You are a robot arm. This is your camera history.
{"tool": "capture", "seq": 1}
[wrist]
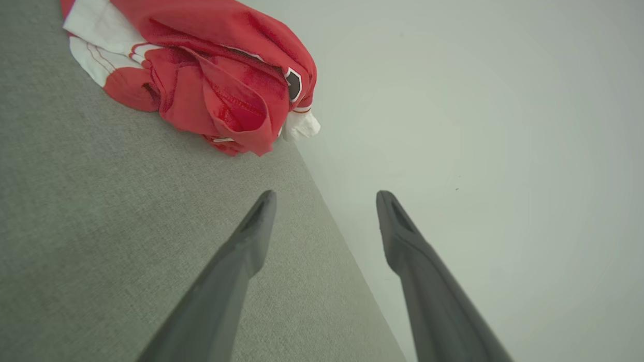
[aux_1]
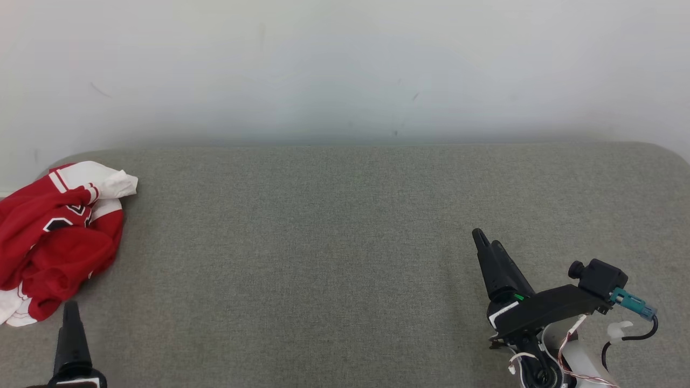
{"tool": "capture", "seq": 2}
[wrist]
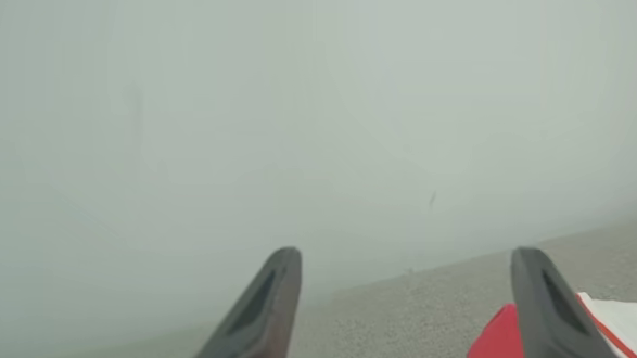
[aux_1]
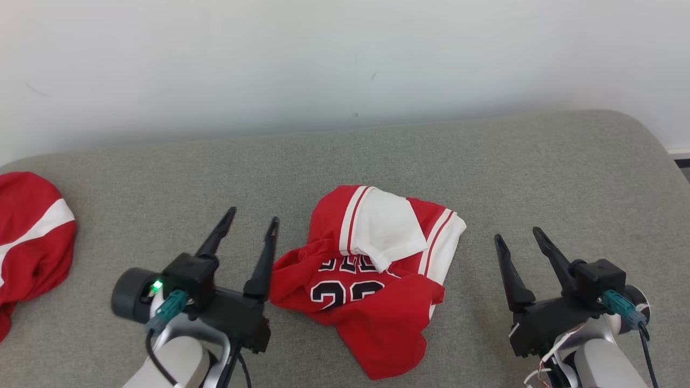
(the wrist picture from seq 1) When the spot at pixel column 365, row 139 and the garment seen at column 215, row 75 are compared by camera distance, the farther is the spot at pixel column 365, row 139.
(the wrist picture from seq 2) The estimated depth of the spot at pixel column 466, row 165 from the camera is 54.0 cm.
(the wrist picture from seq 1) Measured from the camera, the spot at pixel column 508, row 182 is 51.0 cm away.
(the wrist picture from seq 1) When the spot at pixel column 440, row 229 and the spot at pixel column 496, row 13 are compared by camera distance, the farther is the spot at pixel column 440, row 229.
